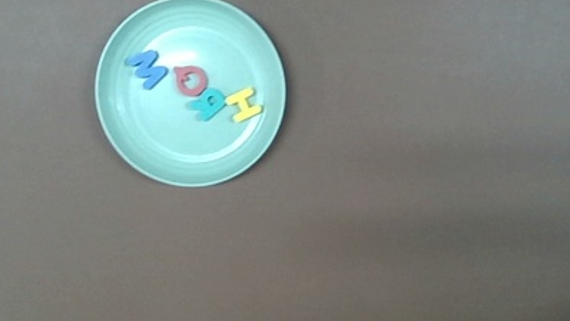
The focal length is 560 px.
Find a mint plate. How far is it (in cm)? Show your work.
Pixel: (131, 121)
Edge pixels: (95, 90), (287, 90)
Span in the image = 287 - 95 = 192 px
Real span ~ 20.2 cm
Depth = focal length * real span / span in the image = 560 * 20.2 / 192 = 58.9 cm
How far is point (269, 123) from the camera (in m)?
0.593
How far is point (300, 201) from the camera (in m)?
0.625
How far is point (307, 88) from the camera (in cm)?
60.6
